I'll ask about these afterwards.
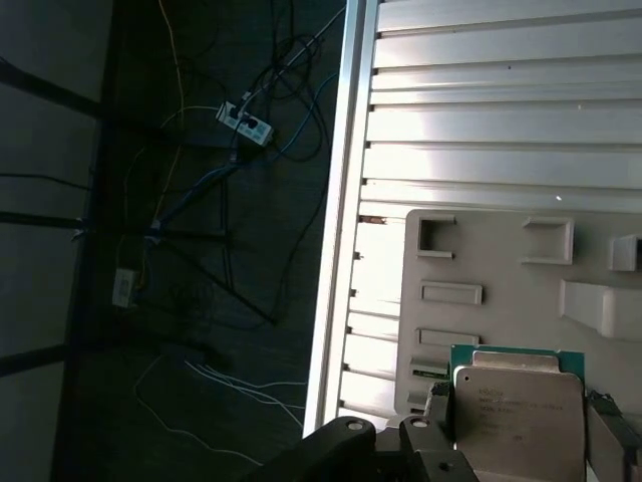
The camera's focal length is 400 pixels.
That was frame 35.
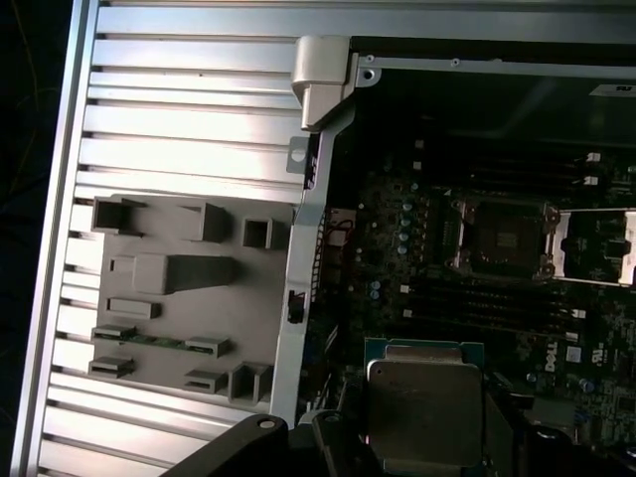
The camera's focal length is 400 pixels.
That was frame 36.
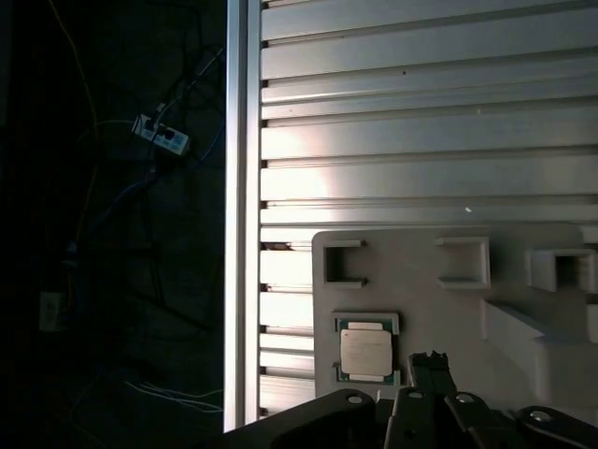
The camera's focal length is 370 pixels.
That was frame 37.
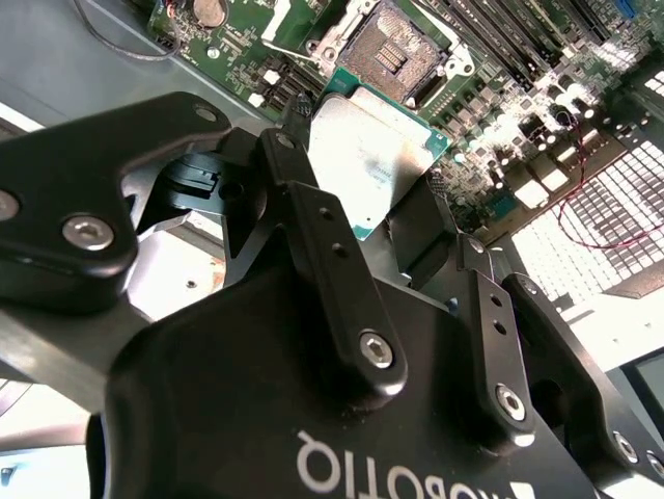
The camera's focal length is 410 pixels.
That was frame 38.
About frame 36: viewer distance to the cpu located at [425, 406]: 140 millimetres
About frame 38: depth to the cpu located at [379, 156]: 158 millimetres
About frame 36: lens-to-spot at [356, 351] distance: 374 millimetres
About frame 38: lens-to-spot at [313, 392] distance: 68 millimetres
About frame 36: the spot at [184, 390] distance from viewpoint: 396 millimetres
